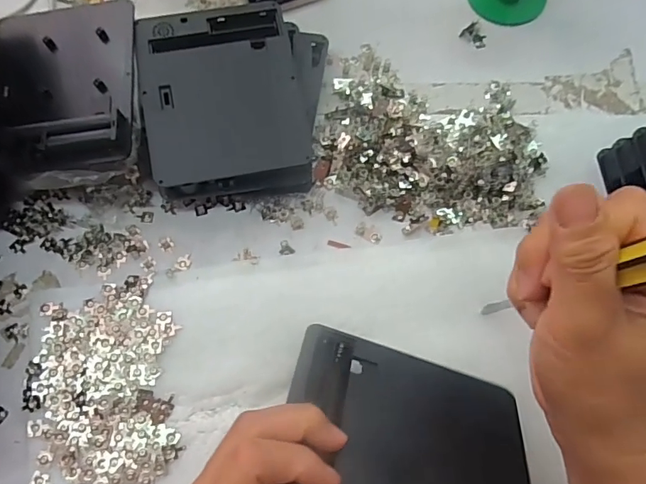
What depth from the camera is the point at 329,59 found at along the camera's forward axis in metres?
0.42

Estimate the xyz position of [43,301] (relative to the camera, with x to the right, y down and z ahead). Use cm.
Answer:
(-19.8, 4.2, 31.6)

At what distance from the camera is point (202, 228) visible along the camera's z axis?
35.3cm

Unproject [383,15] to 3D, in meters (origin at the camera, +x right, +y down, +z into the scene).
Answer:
(0.053, -0.203, 0.444)

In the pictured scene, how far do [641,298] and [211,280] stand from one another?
0.797 feet

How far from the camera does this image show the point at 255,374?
30.7 centimetres

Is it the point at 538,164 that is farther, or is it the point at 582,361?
the point at 538,164

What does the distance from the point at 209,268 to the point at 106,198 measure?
0.10 meters

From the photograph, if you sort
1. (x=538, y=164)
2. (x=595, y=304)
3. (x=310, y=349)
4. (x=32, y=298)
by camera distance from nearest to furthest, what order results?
(x=595, y=304) → (x=310, y=349) → (x=32, y=298) → (x=538, y=164)

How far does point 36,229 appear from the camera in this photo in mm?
342

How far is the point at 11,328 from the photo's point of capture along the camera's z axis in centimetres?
31.4

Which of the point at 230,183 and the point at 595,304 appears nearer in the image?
the point at 595,304

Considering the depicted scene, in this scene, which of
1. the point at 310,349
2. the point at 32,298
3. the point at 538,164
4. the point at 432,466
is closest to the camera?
the point at 432,466

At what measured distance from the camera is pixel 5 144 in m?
0.30

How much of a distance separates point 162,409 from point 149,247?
0.12m

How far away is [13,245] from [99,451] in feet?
0.55

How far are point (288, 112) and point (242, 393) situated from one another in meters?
0.21

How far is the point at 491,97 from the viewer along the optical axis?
0.41m

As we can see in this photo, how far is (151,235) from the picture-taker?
34.7cm

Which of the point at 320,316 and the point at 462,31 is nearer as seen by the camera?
the point at 320,316

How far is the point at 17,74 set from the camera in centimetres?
34.3

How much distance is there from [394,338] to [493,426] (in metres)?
0.08

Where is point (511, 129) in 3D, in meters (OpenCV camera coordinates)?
(0.149, -0.088, 0.393)
